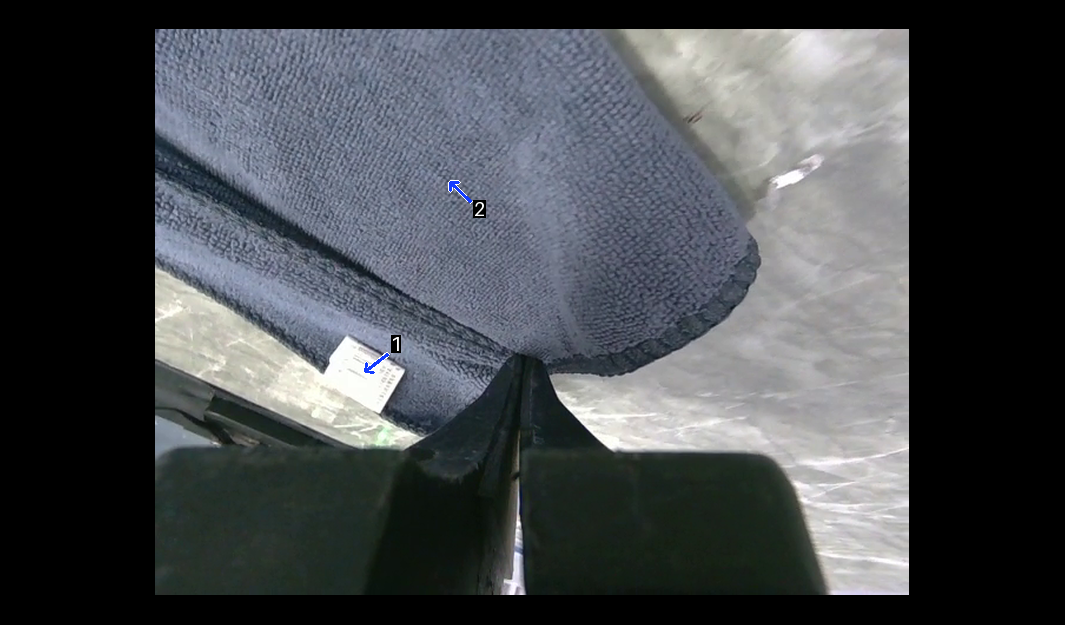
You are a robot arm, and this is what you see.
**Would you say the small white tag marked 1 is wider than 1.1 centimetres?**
Yes

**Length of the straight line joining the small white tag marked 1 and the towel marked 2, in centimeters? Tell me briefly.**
About 9.5 centimetres.

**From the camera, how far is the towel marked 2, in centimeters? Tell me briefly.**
I'd say 10.2 centimetres.

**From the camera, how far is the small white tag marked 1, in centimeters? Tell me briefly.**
About 16.8 centimetres from the camera.

